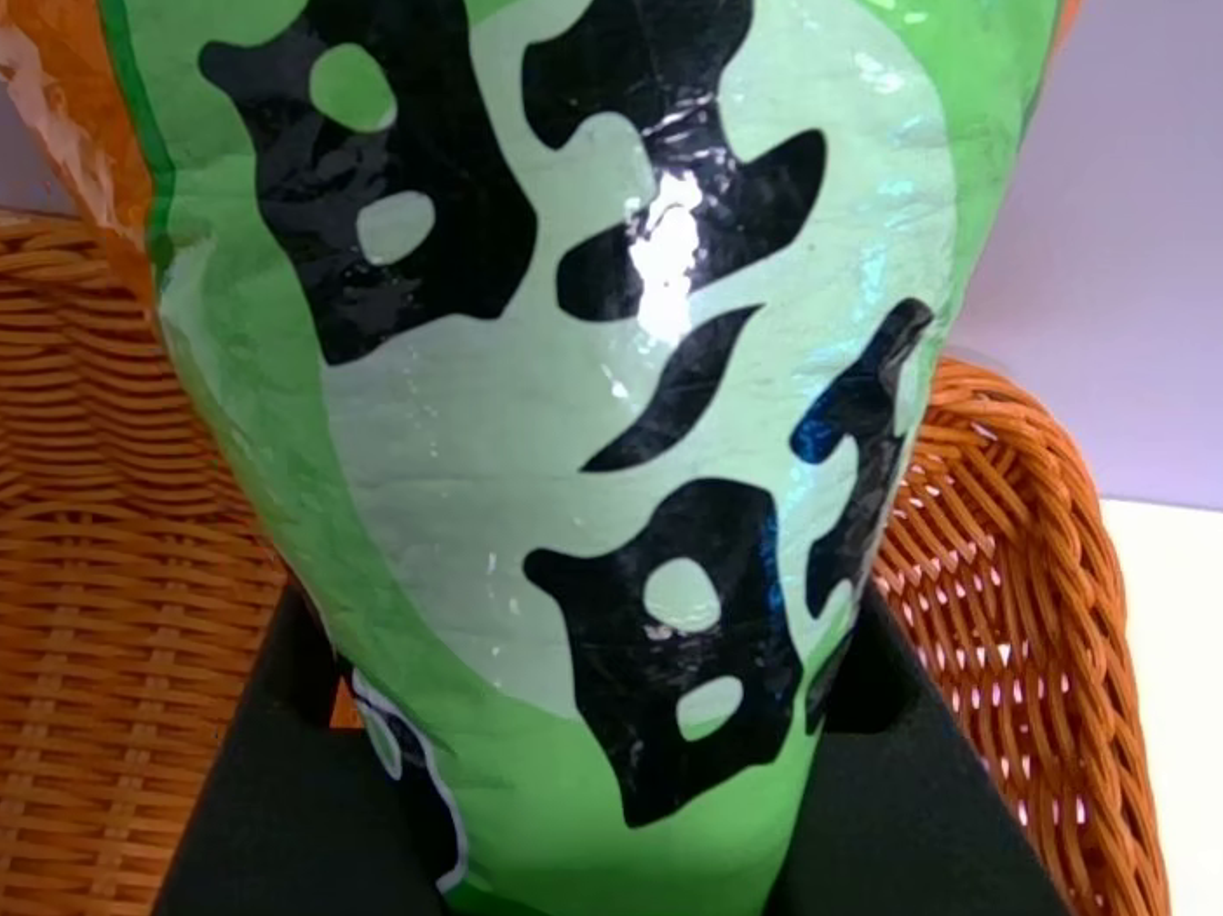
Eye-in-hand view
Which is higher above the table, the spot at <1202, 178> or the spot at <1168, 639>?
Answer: The spot at <1202, 178>.
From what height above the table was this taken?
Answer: Approximately 0.295 m.
